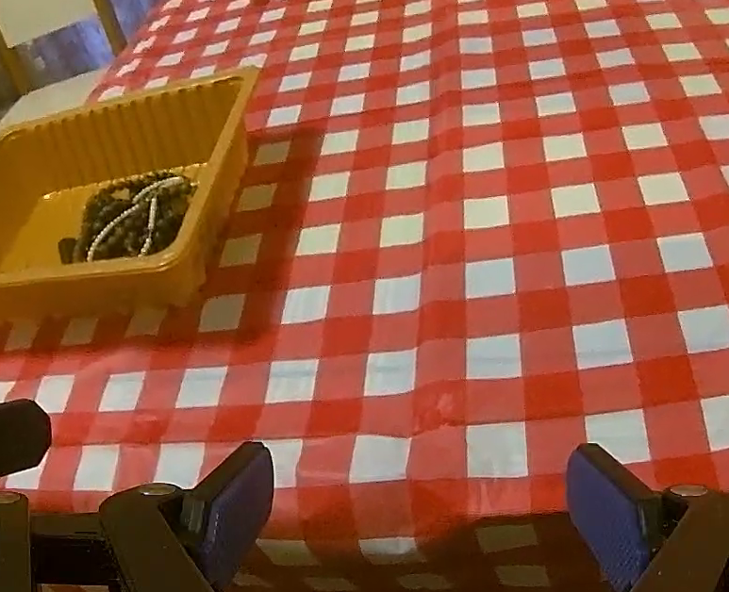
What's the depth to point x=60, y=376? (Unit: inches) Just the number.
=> 16.9
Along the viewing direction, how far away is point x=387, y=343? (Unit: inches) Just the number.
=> 14.9
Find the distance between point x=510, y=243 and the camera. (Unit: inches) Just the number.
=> 15.8
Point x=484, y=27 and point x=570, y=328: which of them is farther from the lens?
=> point x=484, y=27
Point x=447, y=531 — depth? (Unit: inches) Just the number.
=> 11.8
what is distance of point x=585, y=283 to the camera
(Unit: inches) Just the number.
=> 14.4
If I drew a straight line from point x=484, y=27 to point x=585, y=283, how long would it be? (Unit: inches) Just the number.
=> 12.8
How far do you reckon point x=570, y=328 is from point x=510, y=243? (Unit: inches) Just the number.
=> 2.9
